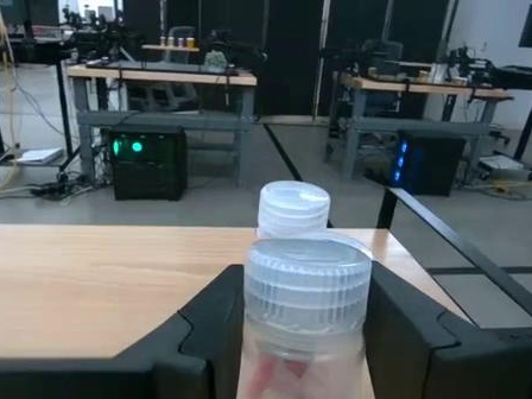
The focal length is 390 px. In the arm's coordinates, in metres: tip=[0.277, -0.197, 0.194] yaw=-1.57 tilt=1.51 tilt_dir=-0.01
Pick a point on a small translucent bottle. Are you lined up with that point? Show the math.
Small translucent bottle: pixel (305, 273)
Where the gripper would land if lowered straight down: (292, 283)
Offset right in the picture ≈ 0.001 m
Offset up in the picture ≈ -0.015 m (measured parallel to the ground, though from here the point appears above the landing spot)
Picture right, in the arm's axes = (cos(yaw), sin(yaw)) = (cos(-1.57), sin(-1.57)) = (0.001, -1.000)
Picture up, in the arm's axes = (-sin(yaw), cos(yaw)) = (1.000, 0.001)
Move = offset right * picture right + offset up * picture up = 0.001 * (0.001, -1.000) + (-0.015) * (1.000, 0.001) = (-0.015, -0.001) m
New position = tip + move = (0.277, -0.197) + (-0.015, -0.001) = (0.262, -0.198) m
Length of the move = sqrt((-0.015)^2 + (-0.001)^2) = 0.015 m
Lined up (within 0.02 m)? 0.015 < 0.02, so yes
